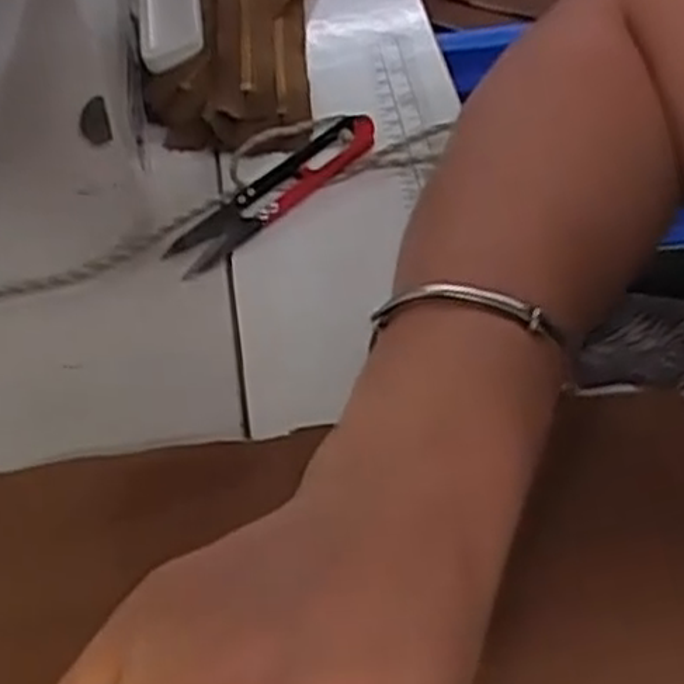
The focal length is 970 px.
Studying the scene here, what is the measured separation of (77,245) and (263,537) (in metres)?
0.166

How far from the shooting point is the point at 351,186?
404 mm

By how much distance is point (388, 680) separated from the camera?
218mm

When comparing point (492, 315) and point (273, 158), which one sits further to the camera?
point (273, 158)

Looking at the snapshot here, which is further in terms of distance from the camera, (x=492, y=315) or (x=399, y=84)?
(x=399, y=84)

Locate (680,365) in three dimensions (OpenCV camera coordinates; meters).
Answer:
(0.279, 0.020, 0.818)

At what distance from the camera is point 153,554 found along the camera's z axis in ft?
1.009

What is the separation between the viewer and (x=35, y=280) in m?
0.368

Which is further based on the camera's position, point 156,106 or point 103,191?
point 156,106

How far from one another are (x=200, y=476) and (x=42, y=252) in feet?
0.361

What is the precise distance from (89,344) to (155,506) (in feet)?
0.246

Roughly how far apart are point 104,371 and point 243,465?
0.230 feet

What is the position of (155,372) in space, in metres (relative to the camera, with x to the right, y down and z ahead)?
(-0.068, 0.011, 0.352)

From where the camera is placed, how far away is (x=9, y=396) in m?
0.348

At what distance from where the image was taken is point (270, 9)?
457 millimetres

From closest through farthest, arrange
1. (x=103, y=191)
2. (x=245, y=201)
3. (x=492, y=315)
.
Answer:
(x=492, y=315), (x=103, y=191), (x=245, y=201)

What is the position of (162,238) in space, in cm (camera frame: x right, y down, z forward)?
(-7.2, -4.2, 38.8)

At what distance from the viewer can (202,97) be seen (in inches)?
16.91

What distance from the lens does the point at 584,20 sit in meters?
0.344

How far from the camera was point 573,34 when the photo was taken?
13.52 inches

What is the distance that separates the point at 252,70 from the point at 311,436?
0.184m

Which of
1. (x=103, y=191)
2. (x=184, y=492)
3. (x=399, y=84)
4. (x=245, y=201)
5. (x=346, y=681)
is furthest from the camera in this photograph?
(x=399, y=84)
